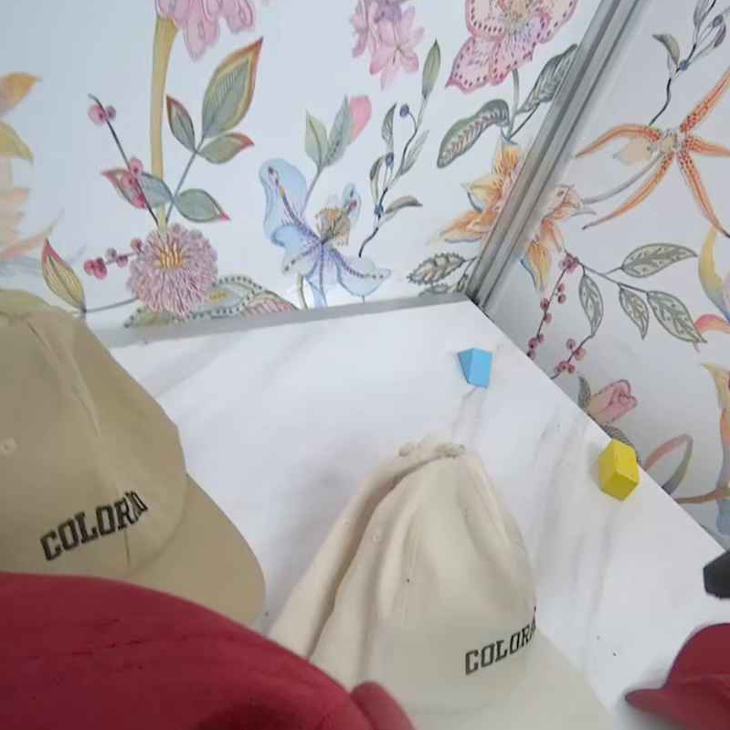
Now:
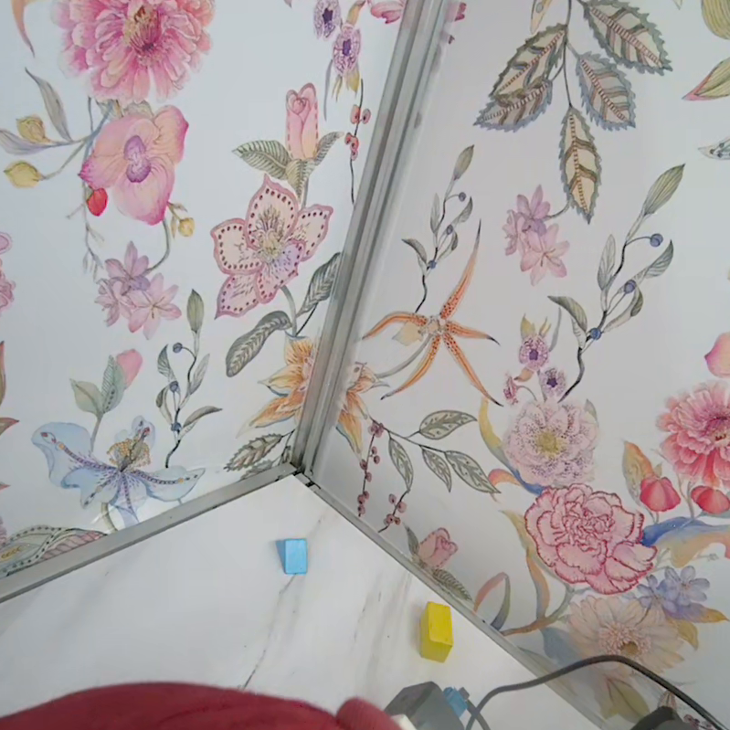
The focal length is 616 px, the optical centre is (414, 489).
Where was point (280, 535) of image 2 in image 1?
[464, 346]
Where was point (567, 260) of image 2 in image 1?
out of view
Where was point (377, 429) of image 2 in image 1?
[570, 264]
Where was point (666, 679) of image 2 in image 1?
out of view
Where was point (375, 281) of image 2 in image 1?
[609, 85]
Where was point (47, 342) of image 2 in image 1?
[297, 55]
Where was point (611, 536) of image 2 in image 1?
out of view
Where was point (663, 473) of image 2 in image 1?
out of view
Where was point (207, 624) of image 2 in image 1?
[397, 405]
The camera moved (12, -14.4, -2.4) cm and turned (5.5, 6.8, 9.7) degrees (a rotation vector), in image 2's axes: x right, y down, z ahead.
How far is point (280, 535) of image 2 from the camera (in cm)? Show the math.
In image 1: (464, 346)
Lens distortion: small, but non-square pixels can throw off triangulation
Depth by eye: about 79.9 cm
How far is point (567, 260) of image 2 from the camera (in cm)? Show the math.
In image 1: out of view, so can't triangulate
Depth by eye: about 68.1 cm
